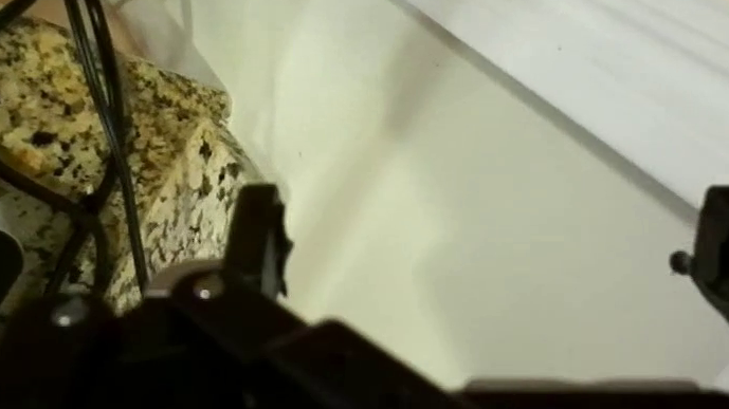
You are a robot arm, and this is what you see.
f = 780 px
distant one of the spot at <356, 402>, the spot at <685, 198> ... the spot at <685, 198>
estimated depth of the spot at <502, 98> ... 0.356 meters
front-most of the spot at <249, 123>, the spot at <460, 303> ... the spot at <460, 303>
